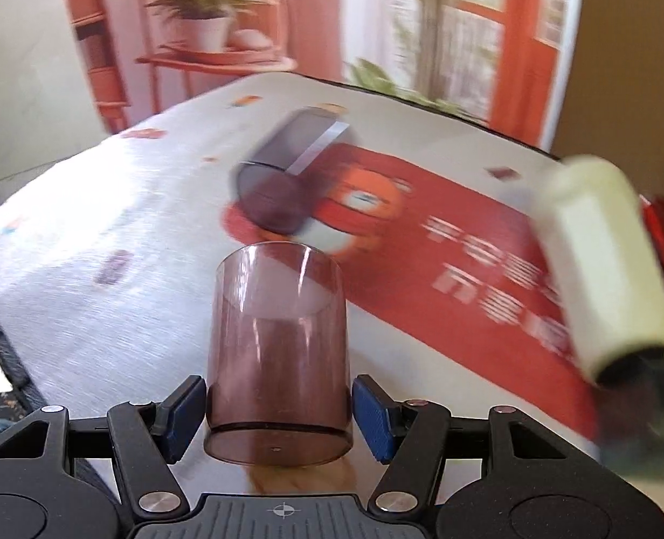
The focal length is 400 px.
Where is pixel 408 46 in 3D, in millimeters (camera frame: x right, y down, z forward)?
(144, -386, 617)

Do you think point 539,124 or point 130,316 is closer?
point 130,316

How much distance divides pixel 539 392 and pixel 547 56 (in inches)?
22.05

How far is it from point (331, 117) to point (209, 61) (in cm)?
65.1

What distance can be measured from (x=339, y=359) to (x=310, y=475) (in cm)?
8.2

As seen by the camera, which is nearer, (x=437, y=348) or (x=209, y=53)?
(x=437, y=348)

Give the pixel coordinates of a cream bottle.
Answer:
(610, 264)

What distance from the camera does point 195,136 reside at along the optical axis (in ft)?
1.39

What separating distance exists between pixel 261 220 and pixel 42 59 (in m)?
1.57

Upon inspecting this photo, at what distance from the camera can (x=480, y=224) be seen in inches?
12.55

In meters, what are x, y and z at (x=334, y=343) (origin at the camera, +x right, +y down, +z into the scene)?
(0.001, 0.025, 0.137)

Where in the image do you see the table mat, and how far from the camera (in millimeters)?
[147, 214], 319 millimeters

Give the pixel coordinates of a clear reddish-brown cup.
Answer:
[278, 360]

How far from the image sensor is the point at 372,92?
52.5cm

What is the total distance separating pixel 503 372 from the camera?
22.1cm

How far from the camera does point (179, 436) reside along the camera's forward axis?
0.315 ft

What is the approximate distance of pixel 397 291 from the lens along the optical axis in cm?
26.4

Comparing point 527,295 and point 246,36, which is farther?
point 246,36

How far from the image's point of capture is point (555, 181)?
24.7cm

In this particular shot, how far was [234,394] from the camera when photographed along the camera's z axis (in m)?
0.12
